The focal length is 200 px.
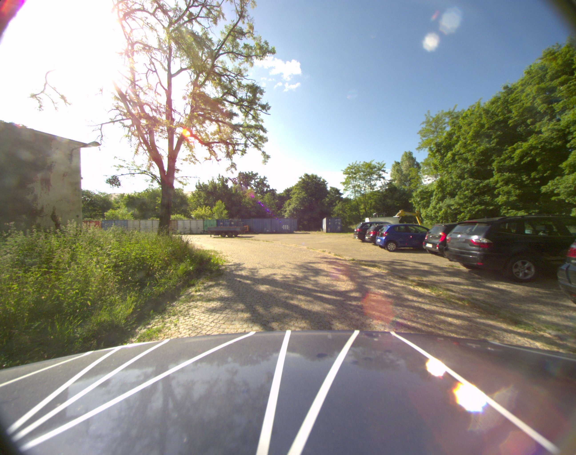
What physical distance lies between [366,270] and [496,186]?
2147cm

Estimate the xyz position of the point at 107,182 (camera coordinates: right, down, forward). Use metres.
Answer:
(-8.51, -2.21, 9.49)

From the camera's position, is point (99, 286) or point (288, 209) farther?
point (288, 209)

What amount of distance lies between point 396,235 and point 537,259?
18.7 ft

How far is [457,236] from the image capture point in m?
6.23

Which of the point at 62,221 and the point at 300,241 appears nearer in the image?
the point at 62,221

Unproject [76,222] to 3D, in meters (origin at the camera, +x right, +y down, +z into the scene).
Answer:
(-10.82, -0.35, 10.29)

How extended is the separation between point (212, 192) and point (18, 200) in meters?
46.9

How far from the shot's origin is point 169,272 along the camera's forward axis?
18.6 ft

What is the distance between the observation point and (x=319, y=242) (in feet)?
60.8

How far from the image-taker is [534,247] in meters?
5.00

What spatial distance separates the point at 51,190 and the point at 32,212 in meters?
1.28

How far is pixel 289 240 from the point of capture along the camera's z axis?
2167cm

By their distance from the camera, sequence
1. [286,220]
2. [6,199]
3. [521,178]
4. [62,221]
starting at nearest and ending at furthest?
[6,199] → [62,221] → [521,178] → [286,220]

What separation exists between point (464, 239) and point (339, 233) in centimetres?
2445

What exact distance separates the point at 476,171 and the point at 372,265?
20.5m

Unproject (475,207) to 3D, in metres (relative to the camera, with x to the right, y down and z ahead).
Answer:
(18.09, -2.20, 19.69)

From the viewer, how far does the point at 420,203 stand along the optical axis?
3085cm

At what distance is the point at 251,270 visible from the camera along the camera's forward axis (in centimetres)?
760

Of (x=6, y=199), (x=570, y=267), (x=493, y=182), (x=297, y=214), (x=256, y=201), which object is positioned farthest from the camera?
(x=256, y=201)

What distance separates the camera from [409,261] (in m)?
8.82

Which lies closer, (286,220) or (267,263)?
(267,263)

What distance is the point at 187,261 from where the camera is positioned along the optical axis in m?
7.01
